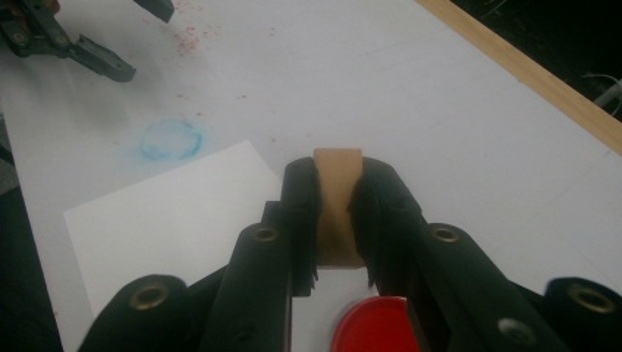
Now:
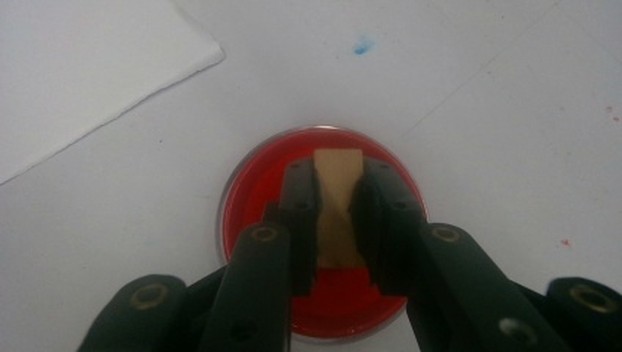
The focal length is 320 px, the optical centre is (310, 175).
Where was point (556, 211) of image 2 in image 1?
out of view
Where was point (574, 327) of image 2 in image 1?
on the gripper
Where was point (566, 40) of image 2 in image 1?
[547, 240]
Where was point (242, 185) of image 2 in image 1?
[342, 329]
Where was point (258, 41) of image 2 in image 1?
hidden
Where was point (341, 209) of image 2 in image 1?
moved
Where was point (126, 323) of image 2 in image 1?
on the gripper
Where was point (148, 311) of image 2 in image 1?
on the gripper
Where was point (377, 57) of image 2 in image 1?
hidden
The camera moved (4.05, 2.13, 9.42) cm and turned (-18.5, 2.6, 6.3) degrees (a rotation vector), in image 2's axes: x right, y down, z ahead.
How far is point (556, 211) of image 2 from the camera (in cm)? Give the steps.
Same point in image 1: out of view, so can't triangulate
Depth by eye ~ 14.8 cm
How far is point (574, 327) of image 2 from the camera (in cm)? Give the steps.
Same point in image 1: it moves with the camera, so can't triangulate
Depth by eye ~ 5.4 cm
